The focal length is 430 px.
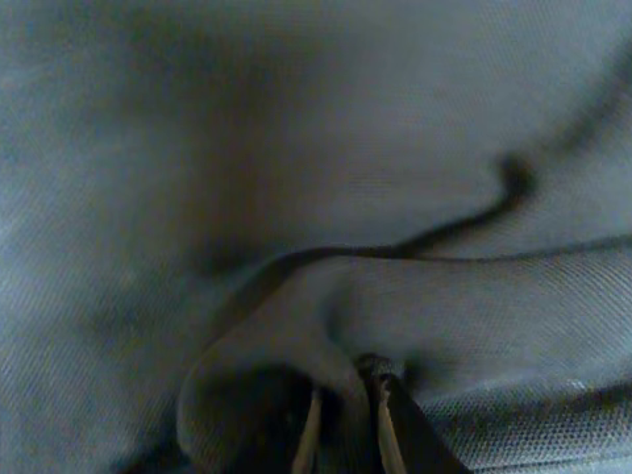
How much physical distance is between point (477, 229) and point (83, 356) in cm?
11.0

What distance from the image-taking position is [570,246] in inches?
4.17

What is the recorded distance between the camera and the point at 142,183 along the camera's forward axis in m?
0.116

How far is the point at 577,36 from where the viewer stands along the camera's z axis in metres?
0.103

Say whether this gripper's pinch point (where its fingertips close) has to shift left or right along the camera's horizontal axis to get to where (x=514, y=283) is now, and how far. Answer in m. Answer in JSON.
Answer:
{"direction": "right", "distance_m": 0.043}

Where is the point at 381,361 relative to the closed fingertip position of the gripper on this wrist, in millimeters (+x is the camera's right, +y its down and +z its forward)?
(9, -3, 9)

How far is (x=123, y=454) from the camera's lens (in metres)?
0.118

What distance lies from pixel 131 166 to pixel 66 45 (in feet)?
0.114

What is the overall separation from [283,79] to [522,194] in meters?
0.068

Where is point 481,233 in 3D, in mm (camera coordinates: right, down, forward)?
(44, -1, 109)

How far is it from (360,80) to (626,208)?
0.076 m

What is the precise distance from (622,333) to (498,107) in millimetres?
65

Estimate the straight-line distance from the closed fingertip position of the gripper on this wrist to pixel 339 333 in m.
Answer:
0.015

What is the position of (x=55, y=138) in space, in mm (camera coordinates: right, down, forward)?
(-68, -26, 118)

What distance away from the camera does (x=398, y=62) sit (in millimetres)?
108

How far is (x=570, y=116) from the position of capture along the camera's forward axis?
10.5 centimetres

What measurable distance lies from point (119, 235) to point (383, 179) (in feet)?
0.234

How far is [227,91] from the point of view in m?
0.113

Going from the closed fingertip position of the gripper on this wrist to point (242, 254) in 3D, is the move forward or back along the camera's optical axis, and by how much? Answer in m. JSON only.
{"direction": "forward", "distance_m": 0.019}

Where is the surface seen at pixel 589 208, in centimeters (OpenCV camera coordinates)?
(7.0, -0.7, 10.4)

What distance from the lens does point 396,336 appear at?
0.104 meters

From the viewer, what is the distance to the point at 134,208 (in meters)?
0.117
